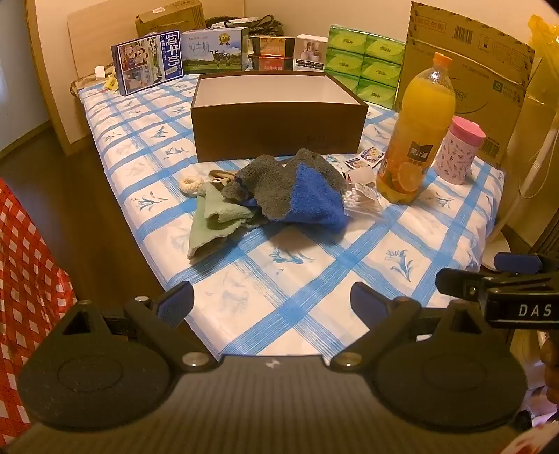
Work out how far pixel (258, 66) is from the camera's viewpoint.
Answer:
~0.939 metres
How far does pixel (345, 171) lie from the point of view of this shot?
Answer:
~0.483 metres
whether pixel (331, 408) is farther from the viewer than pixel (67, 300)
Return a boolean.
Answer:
False
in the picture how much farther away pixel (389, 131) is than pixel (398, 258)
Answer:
~0.287 metres
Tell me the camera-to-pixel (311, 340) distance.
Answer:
~0.268 metres
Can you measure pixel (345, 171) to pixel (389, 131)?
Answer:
~0.277 metres
